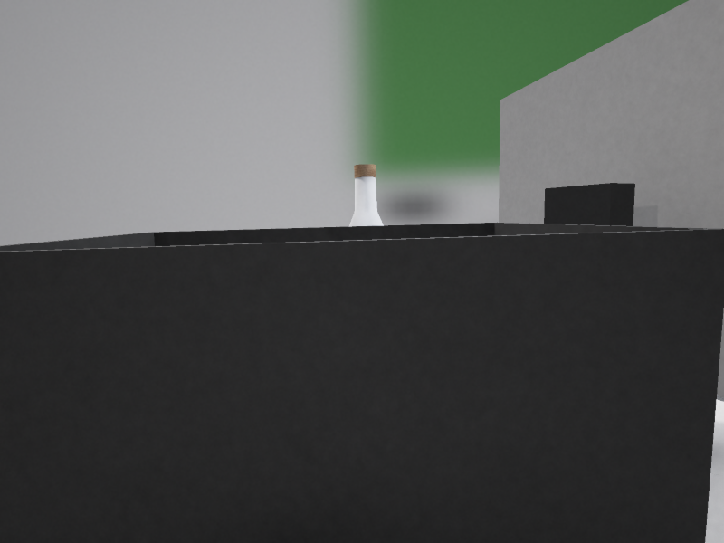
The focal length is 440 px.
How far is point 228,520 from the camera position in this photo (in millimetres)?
222

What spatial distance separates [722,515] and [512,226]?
0.294m

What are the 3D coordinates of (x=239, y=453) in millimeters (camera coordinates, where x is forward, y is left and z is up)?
(218, 61, -91)

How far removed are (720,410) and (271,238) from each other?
55.0cm

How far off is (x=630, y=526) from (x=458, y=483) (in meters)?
0.106

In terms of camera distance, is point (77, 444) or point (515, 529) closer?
point (77, 444)

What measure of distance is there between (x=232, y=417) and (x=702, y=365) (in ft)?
0.828

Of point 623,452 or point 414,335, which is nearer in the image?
point 414,335

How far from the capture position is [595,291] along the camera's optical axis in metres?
0.228

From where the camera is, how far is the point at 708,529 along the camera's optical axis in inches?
12.51

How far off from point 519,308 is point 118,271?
0.195 metres

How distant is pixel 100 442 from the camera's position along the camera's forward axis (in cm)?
21.0

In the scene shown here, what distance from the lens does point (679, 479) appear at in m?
0.248

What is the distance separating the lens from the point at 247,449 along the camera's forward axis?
21.9cm

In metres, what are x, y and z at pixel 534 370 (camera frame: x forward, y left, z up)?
(0.230, -0.090, -0.052)

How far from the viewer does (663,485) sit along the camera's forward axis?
247 mm

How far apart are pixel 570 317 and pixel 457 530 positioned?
13.0 cm

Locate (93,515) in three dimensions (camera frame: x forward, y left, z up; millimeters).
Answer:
(214, 131, -119)

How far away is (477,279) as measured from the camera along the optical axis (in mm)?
221

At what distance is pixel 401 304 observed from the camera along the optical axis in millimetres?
218

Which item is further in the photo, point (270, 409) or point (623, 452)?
point (623, 452)
